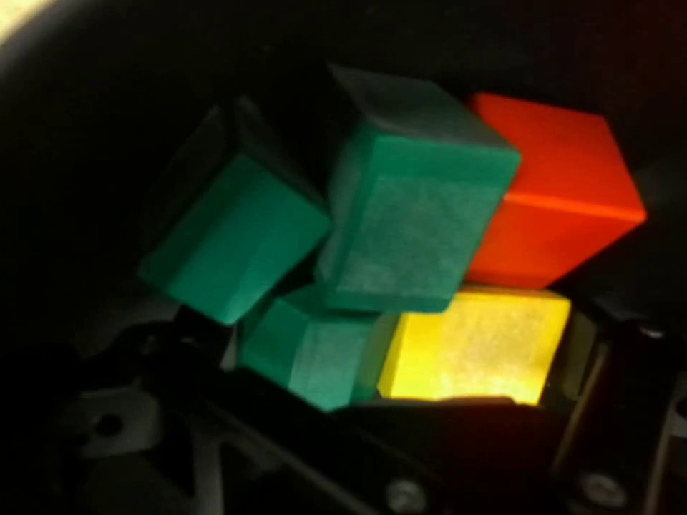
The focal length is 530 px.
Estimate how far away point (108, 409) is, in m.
0.110
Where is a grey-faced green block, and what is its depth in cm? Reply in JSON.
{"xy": [314, 347], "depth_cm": 12.9}
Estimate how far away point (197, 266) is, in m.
0.119
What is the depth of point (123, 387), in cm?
11.0
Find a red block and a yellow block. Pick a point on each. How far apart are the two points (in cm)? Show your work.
Red block: at (572, 208), depth ≈ 11.9 cm
Yellow block: at (473, 351), depth ≈ 13.7 cm
Offset across the image ≈ 3.9 cm
Depth offset = 13.7 - 11.9 = 1.8 cm
Straight-line distance = sqrt(offset across the image^2 + depth offset^2) = sqrt(3.9^2 + 1.8^2) = 4.3 cm
